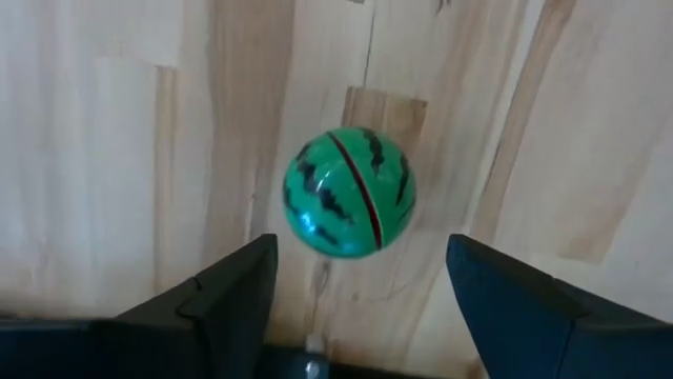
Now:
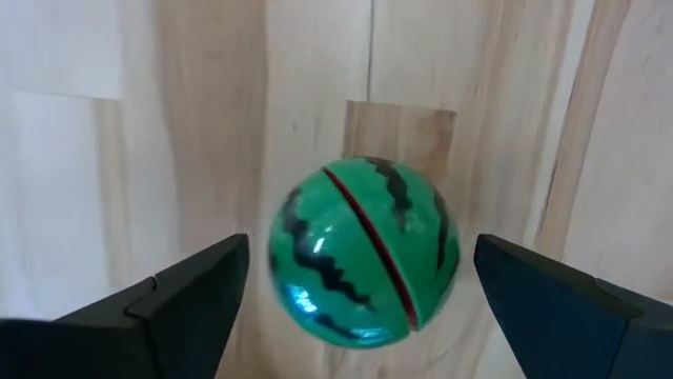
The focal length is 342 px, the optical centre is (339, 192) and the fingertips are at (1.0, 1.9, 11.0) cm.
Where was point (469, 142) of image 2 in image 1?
[436, 124]
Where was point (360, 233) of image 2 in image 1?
[350, 175]
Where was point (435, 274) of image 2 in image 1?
[397, 208]
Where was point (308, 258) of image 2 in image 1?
[314, 189]
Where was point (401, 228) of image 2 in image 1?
[377, 175]
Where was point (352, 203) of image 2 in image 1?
[346, 157]
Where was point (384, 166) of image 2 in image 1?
[369, 134]
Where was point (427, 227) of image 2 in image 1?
[395, 176]
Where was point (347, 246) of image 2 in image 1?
[340, 183]
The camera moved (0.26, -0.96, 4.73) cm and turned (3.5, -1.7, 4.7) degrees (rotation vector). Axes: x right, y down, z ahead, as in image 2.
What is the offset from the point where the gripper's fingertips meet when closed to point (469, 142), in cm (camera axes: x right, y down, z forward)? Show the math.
Match in image 1: (436, 124)
Lens distortion: small
Without the rotation = (436, 124) rotated by (-3.5, 1.7, -4.7) degrees = (441, 137)
Shift in x = 441 − 469 = -28 px
Pixels from centre = 441 − 339 = 102 px
Depth = (focal length × move right − pixels from centre × move ahead) / shift = (342 × 0.26 − 102 × 4.73) / (-28) = (88.92 − 482.46) / (-28) = -393.54 / (-28) = 14.1 cm
Right of the camera = (x − centre x) × depth / focal length = (469 − 339) × 14.1 / 342 = 5.4 cm
Down from the camera = (y − centre y) × depth / focal length = (142 − 192) × 14.1 / 342 = -2.1 cm
Offset = (right, down, depth) − fingertips = (5.4, -2.1, 14.1) − (1.0, 1.9, 11.0) = (4.4, -4.0, 3.1) cm
Between the fingers? no
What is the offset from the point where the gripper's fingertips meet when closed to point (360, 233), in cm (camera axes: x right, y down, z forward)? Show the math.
Match in image 1: (350, 175)
Lens distortion: small
Without the rotation = (350, 175) rotated by (-3.5, 1.7, -4.7) degrees = (360, 195)
Shift in y = 195 − 233 = -38 px
Pixels from centre = 195 − 192 = 3 px
Depth = (focal length × move down − pixels from centre × move ahead) / shift = (342 × (-0.96) − 3 × 4.73) / (-38) = (-328.32 − 14.19) / (-38) = -342.51 / (-38) = 9.0 cm
Right of the camera = (x − centre x) × depth / focal length = (360 − 339) × 9.0 / 342 = 0.6 cm
Down from the camera = (y − centre y) × depth / focal length = (233 − 192) × 9.0 / 342 = 1.1 cm
Offset = (right, down, depth) − fingertips = (0.6, 1.1, 9.0) − (1.0, 1.9, 11.0) = (-0.4, -0.8, -2.0) cm
Between the fingers? maybe
